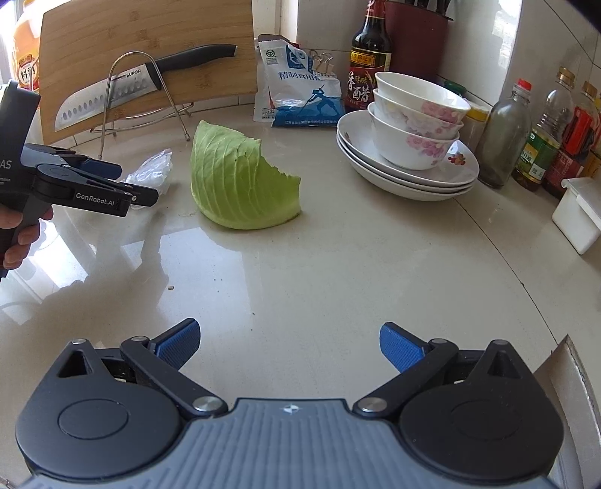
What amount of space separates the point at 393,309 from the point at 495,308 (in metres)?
0.108

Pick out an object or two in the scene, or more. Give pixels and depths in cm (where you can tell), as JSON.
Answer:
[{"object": "white box", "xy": [579, 214]}, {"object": "bag", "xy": [150, 169], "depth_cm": 24.6}, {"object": "cabbage", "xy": [240, 181], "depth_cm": 22.3}]

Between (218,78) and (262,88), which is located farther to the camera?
(262,88)

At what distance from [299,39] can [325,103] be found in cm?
16.5

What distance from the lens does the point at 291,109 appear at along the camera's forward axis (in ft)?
1.206

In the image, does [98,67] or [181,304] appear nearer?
[181,304]

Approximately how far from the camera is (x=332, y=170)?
0.316 metres

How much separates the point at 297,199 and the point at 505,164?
315 mm

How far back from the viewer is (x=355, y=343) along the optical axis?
0.607 feet

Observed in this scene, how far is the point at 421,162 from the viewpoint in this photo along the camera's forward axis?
0.263 m

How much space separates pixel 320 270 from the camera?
0.224m

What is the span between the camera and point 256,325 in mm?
191

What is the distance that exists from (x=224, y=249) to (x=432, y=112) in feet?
0.755

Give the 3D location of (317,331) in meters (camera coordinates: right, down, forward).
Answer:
(0.018, 0.051, 0.190)

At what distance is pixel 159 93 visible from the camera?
1.026 ft

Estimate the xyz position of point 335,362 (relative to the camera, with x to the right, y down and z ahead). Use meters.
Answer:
(0.029, 0.069, 0.176)

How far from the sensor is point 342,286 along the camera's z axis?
0.705ft

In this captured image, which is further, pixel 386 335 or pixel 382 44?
pixel 382 44
